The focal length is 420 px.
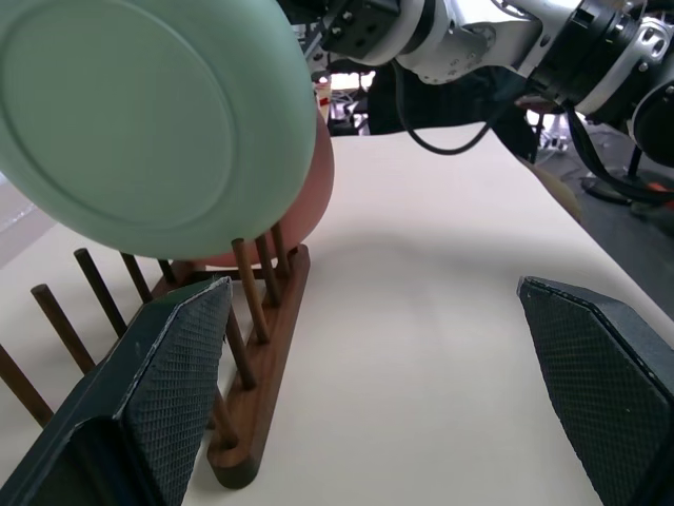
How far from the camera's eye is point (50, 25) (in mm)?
180

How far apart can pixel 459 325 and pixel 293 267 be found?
13.9 centimetres

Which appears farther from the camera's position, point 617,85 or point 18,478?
point 617,85

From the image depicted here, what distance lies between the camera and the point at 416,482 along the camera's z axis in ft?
0.65

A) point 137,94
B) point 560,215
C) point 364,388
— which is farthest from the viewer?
point 560,215

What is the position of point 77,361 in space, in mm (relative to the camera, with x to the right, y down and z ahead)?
(-155, 64, 245)

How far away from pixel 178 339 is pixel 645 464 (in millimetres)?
78

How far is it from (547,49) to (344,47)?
0.453 feet

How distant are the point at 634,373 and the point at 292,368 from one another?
22.6cm

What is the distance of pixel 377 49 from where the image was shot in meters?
0.26

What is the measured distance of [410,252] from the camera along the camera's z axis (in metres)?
0.37

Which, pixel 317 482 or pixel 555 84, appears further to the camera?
pixel 555 84

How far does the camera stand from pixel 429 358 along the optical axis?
0.868 ft

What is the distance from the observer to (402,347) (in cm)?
27.5

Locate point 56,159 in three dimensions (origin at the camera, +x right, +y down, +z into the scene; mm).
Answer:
(-150, -51, 220)

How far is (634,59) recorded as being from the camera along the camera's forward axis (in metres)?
0.26

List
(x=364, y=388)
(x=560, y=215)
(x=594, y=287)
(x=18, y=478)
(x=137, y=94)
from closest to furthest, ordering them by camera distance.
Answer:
(x=18, y=478) → (x=137, y=94) → (x=364, y=388) → (x=594, y=287) → (x=560, y=215)

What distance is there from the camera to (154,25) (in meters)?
0.18

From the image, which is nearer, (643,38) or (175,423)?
(175,423)

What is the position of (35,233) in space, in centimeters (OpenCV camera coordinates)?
(-36.8, -2.6, 50.2)

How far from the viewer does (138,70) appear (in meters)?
0.19

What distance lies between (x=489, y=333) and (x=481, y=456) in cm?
9.2

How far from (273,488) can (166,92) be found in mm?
199
